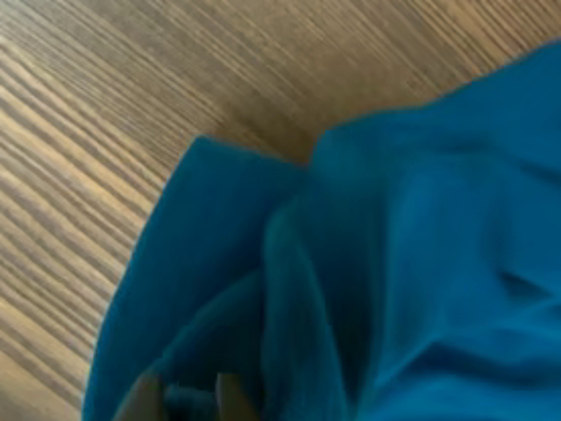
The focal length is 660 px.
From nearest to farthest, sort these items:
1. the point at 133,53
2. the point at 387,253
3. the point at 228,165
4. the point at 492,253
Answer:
the point at 133,53 → the point at 228,165 → the point at 387,253 → the point at 492,253

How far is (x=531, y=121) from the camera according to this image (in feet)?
1.000

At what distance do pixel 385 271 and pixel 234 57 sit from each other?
11.4cm

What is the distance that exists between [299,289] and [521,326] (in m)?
0.116

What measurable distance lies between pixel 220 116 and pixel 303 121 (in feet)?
0.118

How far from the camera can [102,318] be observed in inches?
11.49

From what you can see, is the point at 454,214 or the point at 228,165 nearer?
the point at 228,165

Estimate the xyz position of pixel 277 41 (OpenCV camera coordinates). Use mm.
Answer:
(-2, -68, 266)

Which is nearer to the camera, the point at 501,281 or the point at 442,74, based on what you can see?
the point at 442,74

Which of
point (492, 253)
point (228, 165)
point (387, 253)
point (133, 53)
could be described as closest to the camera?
point (133, 53)

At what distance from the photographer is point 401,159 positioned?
29.3cm

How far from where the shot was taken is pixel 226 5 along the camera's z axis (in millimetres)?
255

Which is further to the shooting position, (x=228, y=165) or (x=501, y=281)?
(x=501, y=281)

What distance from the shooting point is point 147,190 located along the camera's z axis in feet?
0.902

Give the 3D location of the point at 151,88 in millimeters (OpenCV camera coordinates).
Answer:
(-52, -49, 259)

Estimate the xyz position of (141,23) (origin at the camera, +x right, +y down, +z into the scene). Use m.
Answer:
(-0.054, -0.073, 0.248)

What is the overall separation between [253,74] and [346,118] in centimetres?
4.6

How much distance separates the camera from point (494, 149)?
0.305 m

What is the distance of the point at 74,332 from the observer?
0.956 feet

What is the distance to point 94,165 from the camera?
0.870 feet

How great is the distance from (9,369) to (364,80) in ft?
0.665

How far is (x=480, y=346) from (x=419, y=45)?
0.489ft

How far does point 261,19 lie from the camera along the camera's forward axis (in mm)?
260
